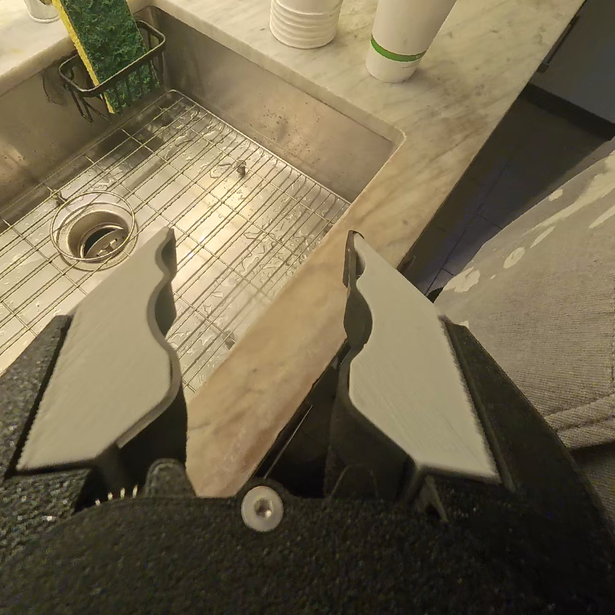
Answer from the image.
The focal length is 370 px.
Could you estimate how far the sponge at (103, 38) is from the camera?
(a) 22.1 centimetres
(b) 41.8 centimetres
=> (b) 41.8 centimetres
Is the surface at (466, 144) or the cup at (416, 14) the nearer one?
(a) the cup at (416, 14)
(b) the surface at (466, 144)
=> (a) the cup at (416, 14)
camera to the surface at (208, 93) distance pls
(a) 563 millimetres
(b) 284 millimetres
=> (a) 563 millimetres
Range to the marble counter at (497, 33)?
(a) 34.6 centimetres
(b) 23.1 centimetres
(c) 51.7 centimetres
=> (c) 51.7 centimetres
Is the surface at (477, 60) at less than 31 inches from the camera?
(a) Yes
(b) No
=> (a) Yes
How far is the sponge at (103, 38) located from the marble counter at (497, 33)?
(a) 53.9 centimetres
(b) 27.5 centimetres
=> (a) 53.9 centimetres
